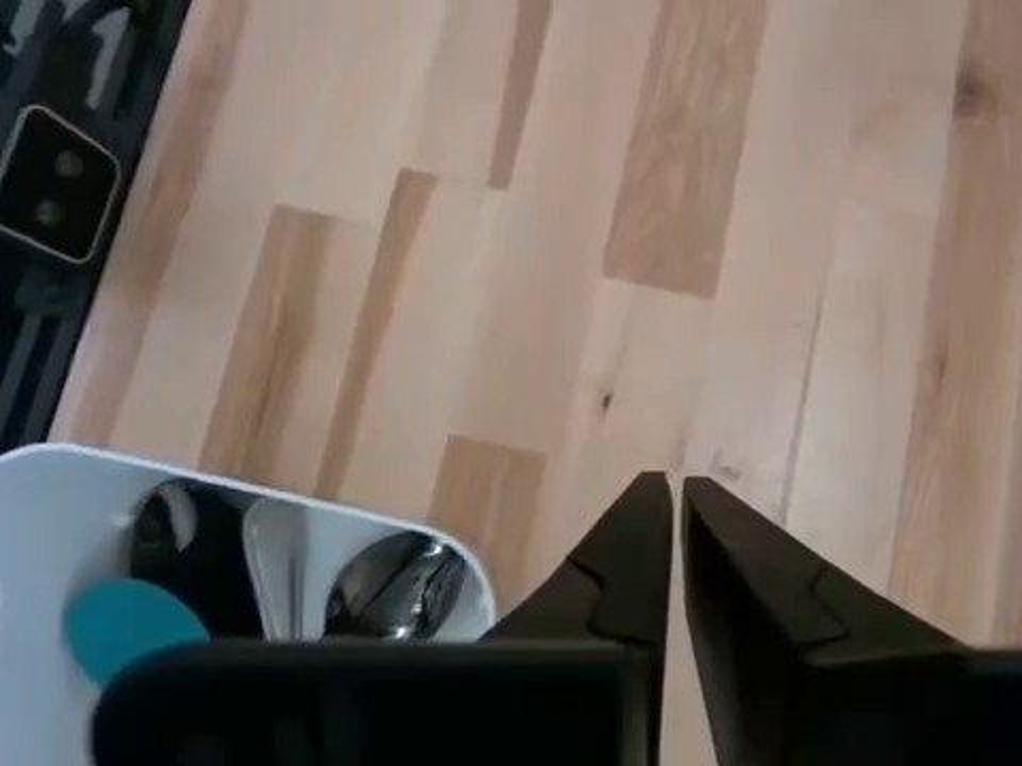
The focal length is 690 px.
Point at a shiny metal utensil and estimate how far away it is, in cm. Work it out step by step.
Position in the image: (397, 586)
Edges: (334, 581), (458, 590)
Size in the image = √((458 − 334)² + (590 − 581)²) = 124 px
True size ≈ 4.4 cm
Depth = focal length × true size / size in the image = 690 × 4.4 / 124 = 24.5 cm
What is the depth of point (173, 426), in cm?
25.4
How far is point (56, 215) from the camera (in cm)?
23.2
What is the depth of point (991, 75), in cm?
30.3
